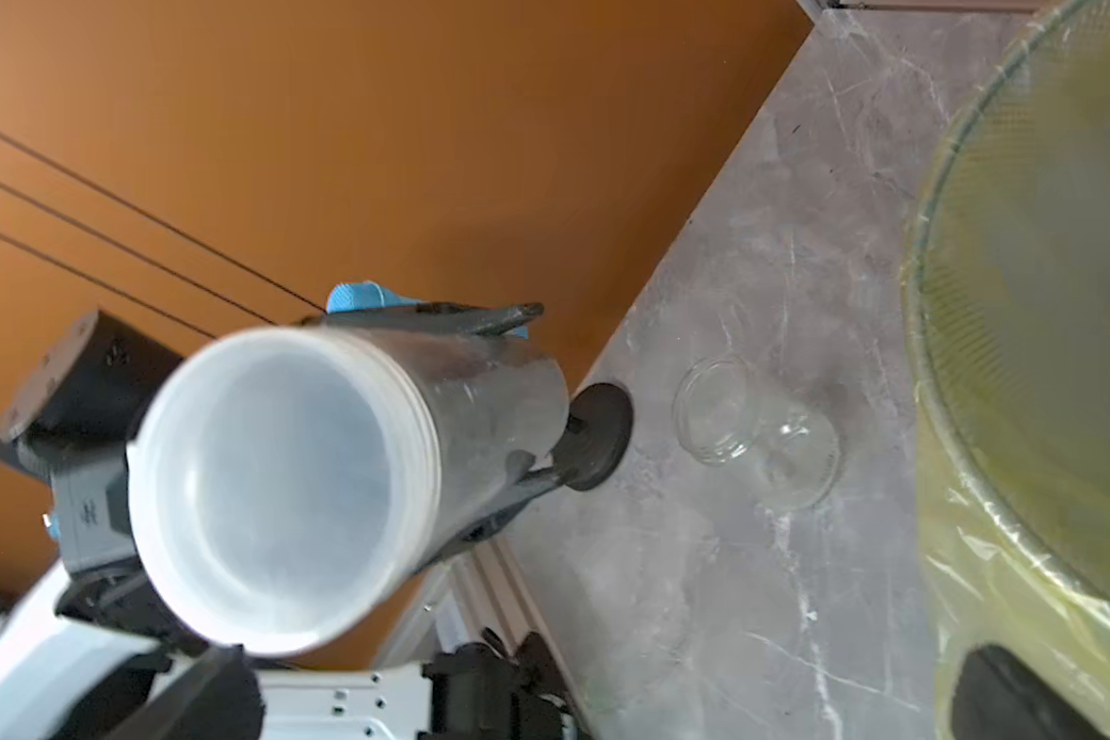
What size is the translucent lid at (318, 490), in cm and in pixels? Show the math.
True size ≈ 5.3 cm
Edge pixels: (130, 495), (438, 488)
Size in pixels = √((438 - 130)² + (495 - 488)²) = 308 px
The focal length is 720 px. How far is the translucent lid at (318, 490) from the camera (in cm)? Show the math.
Depth = focal length × true size / size in pixels = 720 × 5.3 / 308 = 12.4 cm
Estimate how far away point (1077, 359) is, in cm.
30.9
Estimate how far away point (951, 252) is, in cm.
27.8
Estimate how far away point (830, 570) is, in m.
0.538
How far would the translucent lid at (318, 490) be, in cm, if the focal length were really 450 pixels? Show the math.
Depth = focal length × true size / size in pixels = 450 × 5.3 / 308 = 7.7 cm
